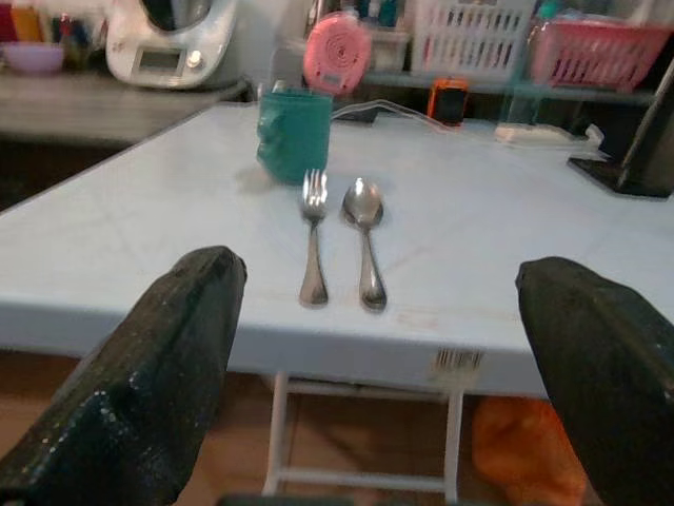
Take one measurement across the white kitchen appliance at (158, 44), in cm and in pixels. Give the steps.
True size ≈ 28.9 cm
Endpoints: (106, 44), (232, 44)
Size in pixels = 232 - 106 = 126 px
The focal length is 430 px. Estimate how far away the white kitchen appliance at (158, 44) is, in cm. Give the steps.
Depth = focal length × true size / size in pixels = 430 × 28.9 / 126 = 98.6 cm
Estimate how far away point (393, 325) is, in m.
0.271
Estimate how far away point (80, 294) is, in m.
0.274
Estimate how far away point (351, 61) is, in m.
0.847
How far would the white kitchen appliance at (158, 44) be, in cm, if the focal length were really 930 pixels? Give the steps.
Depth = focal length × true size / size in pixels = 930 × 28.9 / 126 = 213.3 cm
